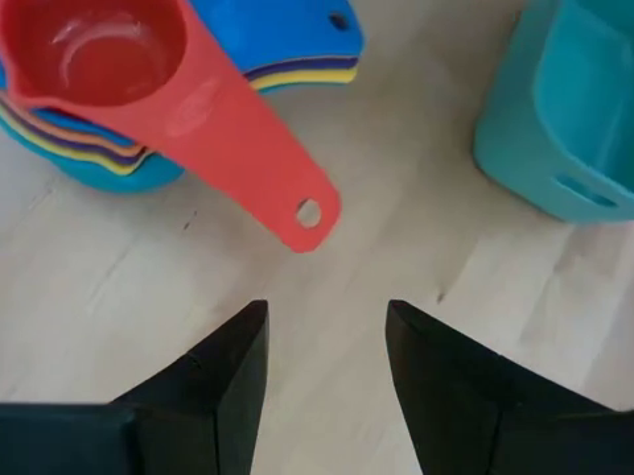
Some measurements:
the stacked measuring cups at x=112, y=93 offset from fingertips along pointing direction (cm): 6.5
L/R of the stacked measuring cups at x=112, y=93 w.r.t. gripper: left
